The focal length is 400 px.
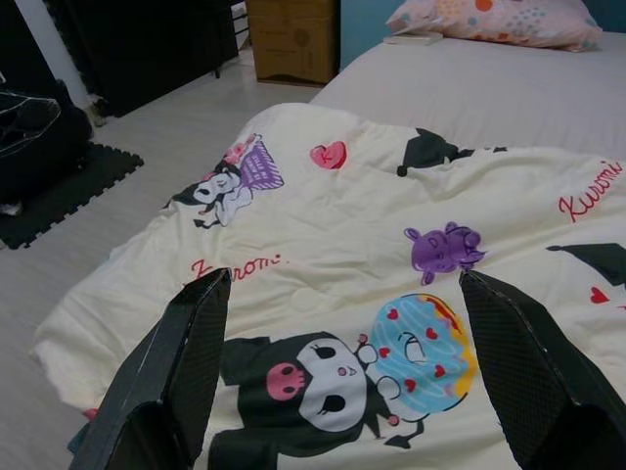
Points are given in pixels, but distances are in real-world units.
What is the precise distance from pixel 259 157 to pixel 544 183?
1.564ft

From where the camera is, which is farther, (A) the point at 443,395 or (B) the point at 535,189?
(B) the point at 535,189

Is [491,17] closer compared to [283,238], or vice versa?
[283,238]

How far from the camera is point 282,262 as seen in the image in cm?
56.7

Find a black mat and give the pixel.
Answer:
(59, 191)

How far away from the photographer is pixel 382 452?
379 millimetres

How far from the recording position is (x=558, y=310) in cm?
47.4

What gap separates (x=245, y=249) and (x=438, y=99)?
0.585 meters

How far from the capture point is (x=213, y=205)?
68.0cm

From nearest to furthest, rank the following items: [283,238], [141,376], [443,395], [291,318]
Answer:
1. [141,376]
2. [443,395]
3. [291,318]
4. [283,238]

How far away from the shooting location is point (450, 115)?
33.02 inches

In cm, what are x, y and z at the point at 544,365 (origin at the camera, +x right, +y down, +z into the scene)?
(4.3, 2.4, 7.5)

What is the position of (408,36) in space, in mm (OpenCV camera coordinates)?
(304, -631, 1289)

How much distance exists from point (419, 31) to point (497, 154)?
0.825m

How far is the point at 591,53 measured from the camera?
1139mm

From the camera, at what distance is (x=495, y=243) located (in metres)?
0.561

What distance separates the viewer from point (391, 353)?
0.449 metres

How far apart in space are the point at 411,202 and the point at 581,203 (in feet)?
0.783
